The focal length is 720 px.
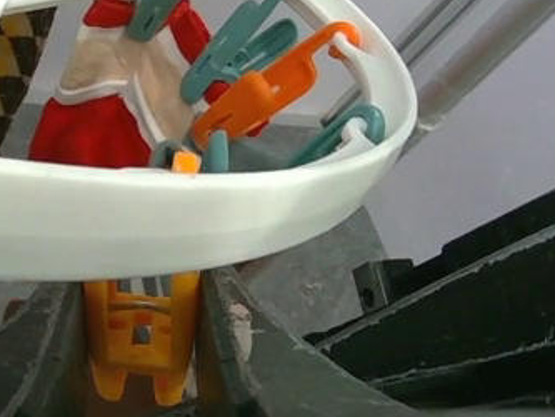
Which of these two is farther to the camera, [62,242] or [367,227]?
[367,227]

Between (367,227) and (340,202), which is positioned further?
(367,227)

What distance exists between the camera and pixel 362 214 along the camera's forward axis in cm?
92.6

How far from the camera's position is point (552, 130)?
0.789 meters

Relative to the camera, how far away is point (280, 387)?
83 mm

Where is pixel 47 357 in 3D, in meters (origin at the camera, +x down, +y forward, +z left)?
(0.019, 0.088, 0.029)

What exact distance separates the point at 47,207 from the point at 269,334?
0.036m

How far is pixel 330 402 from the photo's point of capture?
79mm

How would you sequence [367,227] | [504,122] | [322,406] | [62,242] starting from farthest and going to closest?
[367,227] > [504,122] > [62,242] > [322,406]

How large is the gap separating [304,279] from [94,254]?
706mm

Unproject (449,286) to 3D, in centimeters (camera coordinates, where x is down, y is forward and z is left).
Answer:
(1.6, 15.9, -3.5)

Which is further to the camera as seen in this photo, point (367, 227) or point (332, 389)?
point (367, 227)

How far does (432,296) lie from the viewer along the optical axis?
0.527 ft

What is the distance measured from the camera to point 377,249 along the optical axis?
905 millimetres

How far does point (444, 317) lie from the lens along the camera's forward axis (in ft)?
0.520

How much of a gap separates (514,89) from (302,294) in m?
0.317

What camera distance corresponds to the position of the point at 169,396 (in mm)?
143

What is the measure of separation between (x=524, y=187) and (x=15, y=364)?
78.2 centimetres

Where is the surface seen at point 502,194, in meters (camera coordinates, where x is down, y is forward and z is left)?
(-0.016, 0.833, -0.238)

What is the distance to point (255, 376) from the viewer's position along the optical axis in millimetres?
86

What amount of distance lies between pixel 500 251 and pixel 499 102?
714mm

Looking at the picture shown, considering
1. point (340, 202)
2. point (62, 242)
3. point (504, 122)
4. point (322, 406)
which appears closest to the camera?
point (322, 406)

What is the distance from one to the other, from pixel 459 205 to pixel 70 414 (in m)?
0.811
